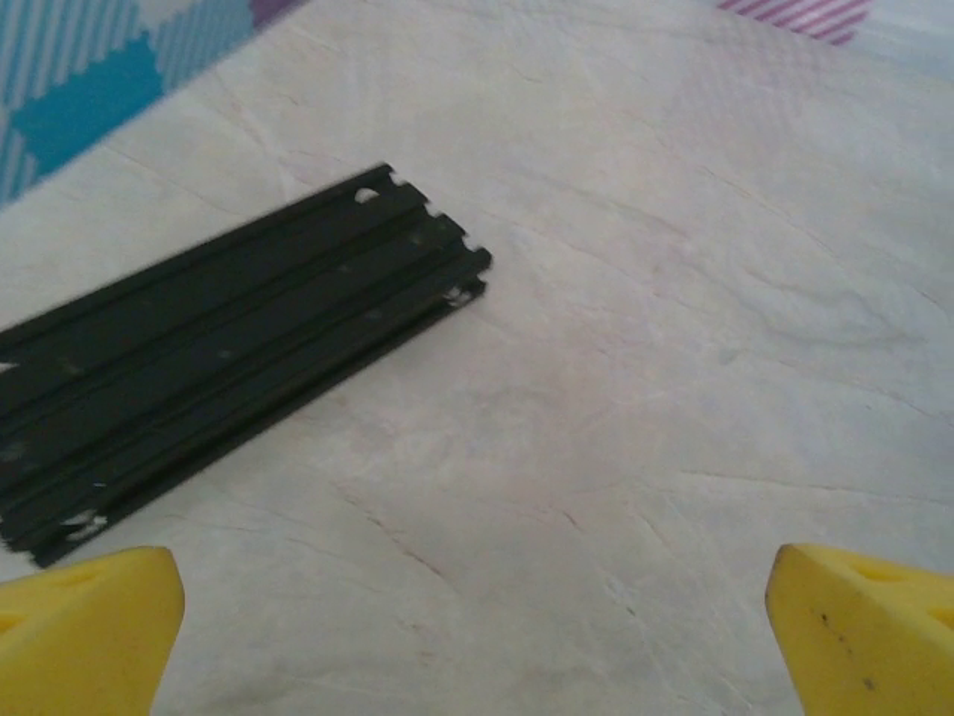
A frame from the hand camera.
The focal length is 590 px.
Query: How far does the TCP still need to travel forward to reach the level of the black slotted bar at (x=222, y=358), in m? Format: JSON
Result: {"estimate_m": 0.075}
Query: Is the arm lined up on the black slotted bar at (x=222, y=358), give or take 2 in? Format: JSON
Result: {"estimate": false}
